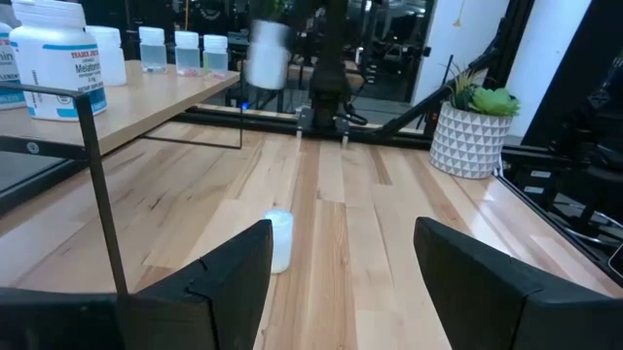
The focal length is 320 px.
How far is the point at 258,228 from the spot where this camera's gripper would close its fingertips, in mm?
31

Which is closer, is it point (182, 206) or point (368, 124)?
point (182, 206)

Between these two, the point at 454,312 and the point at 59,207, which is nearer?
the point at 454,312

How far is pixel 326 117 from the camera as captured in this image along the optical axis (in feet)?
2.389

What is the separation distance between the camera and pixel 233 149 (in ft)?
2.042

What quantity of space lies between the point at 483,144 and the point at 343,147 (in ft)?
0.920

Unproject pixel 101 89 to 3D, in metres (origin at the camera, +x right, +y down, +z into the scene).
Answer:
(-0.181, -0.075, 0.265)

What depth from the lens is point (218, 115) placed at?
0.755 m

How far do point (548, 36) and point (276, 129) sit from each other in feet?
11.231

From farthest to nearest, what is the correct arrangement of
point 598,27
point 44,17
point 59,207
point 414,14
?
point 414,14
point 598,27
point 59,207
point 44,17

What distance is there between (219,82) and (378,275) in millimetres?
344

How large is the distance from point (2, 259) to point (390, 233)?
41.6 cm

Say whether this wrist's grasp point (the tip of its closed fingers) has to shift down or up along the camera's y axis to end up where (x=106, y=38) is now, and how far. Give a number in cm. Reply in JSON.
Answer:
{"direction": "up", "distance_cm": 17.6}

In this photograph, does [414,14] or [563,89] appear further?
[414,14]

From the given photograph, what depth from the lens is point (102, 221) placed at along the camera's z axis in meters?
0.230

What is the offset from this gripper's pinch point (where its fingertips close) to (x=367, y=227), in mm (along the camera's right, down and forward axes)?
(60, 47, 311)

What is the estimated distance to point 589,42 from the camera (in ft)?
7.364

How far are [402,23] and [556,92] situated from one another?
2025 millimetres

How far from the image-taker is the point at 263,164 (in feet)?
1.872

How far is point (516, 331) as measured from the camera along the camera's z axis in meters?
0.060

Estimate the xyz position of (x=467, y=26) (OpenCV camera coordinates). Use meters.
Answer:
(1.894, -1.878, 3.865)

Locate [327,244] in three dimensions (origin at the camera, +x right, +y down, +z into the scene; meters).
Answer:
(0.015, 0.080, 0.380)

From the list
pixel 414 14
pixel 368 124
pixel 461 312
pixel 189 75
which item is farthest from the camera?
pixel 414 14

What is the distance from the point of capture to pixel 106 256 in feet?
1.050

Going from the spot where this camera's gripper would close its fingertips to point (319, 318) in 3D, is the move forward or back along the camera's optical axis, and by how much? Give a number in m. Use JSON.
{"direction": "forward", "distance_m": 0.170}

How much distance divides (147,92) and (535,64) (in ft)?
12.284

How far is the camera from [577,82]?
2.243 metres
